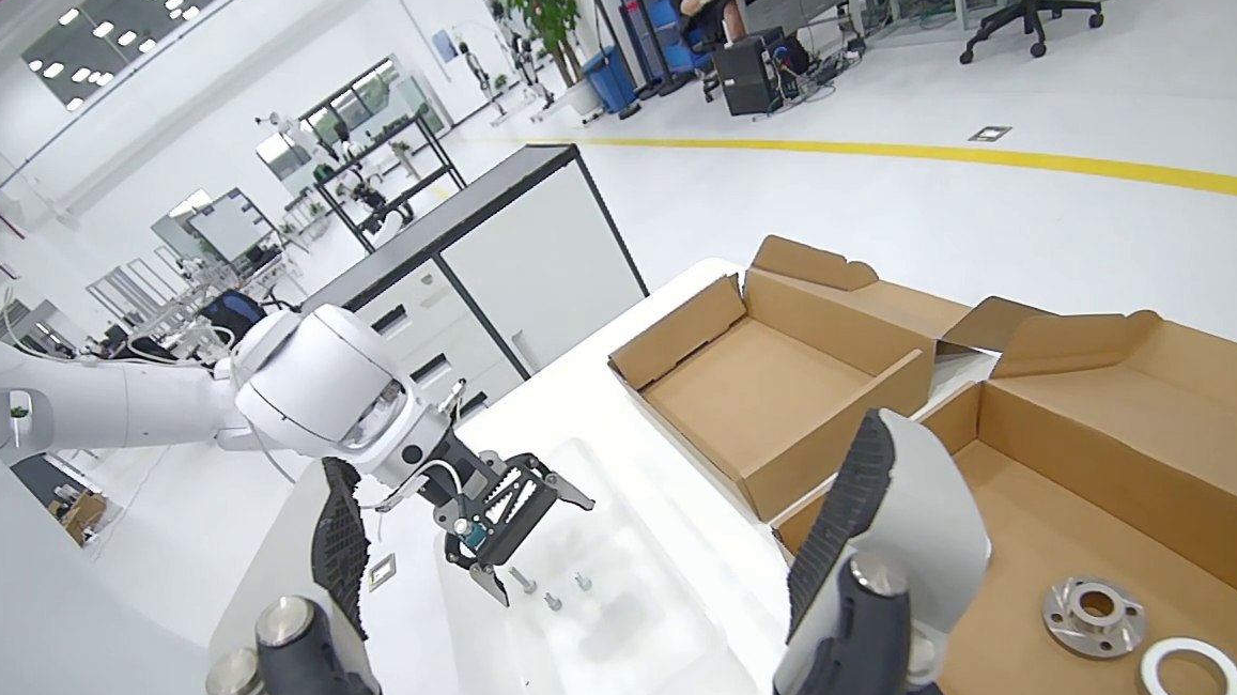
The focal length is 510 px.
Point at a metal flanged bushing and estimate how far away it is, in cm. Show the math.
Position in the image: (1094, 618)
Edge pixels: (1094, 578), (1094, 658)
Apparent size = 658 − 578 = 80 px
True size ≈ 5.0 cm
Depth = focal length × true size ÷ apparent size = 510 × 5.0 ÷ 80 = 31.9 cm
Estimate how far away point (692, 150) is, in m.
3.59
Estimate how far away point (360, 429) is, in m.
0.39
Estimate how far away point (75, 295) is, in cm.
487.0
